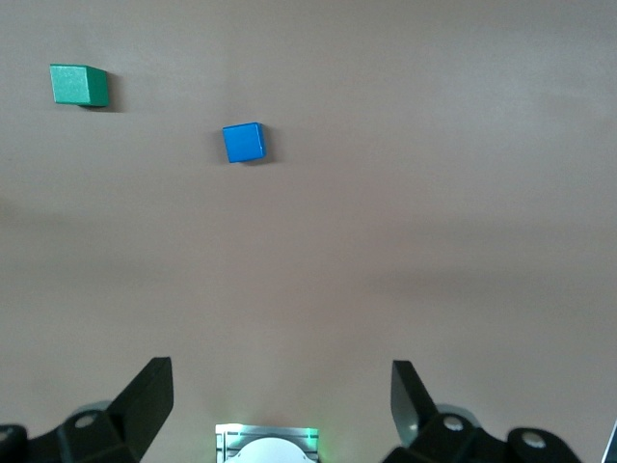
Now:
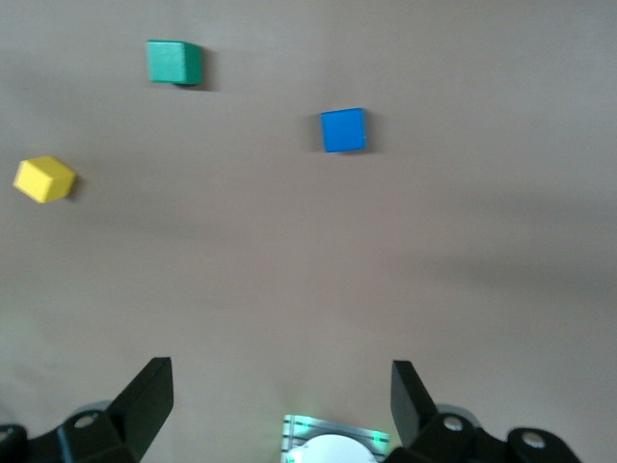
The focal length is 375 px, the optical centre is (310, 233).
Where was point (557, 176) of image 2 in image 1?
[428, 174]
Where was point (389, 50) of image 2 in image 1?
[279, 73]
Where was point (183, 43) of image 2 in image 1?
[86, 67]
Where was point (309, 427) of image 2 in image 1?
[242, 436]
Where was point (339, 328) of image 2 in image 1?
[260, 330]
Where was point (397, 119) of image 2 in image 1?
[292, 131]
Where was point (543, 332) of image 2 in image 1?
[437, 311]
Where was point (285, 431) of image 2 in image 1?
[218, 444]
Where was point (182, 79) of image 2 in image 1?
[87, 101]
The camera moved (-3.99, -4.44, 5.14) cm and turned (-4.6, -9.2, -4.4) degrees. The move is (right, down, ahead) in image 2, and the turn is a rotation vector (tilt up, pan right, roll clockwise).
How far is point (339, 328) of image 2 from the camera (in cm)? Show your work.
Same point in image 1: (260, 330)
Lens distortion: small
With the camera's turn undone = (260, 330) rotated by (4.6, 9.2, 4.4) degrees = (315, 296)
Shift in y = 296 − 328 = -32 px
Pixels from centre = 296 − 233 = 63 px
Depth = (focal length × move down − pixels from centre × move ahead) ÷ shift = (375 × (-4.44) − 63 × 5.14) ÷ (-32) = (-1665 − 323.82) ÷ (-32) = -1988.82 ÷ (-32) = 62.2 cm
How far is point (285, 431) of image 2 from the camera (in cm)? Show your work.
Same point in image 1: (218, 444)
Lens distortion: small
With the camera's turn undone = (218, 444) rotated by (4.6, 9.2, 4.4) degrees = (269, 396)
Shift in y = 396 − 431 = -35 px
Pixels from centre = 396 − 233 = 163 px
Depth = (focal length × move down − pixels from centre × move ahead) ÷ shift = (375 × (-4.44) − 163 × 5.14) ÷ (-35) = (-1665 − 837.82) ÷ (-35) = -2502.82 ÷ (-35) = 71.5 cm
